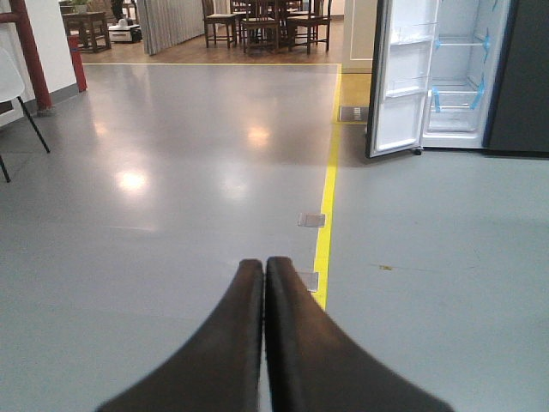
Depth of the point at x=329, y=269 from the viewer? about 1575 millimeters
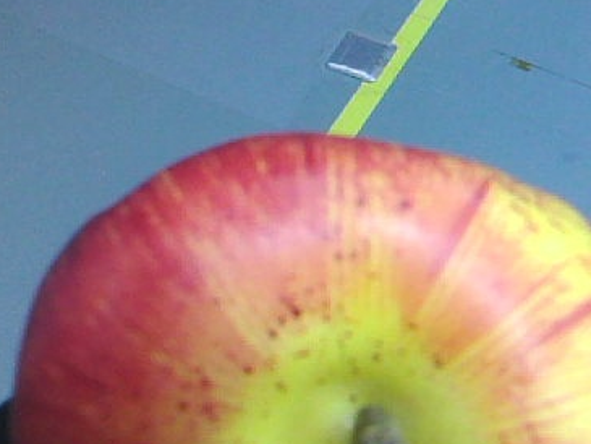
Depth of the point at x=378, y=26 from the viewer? about 1671 millimeters
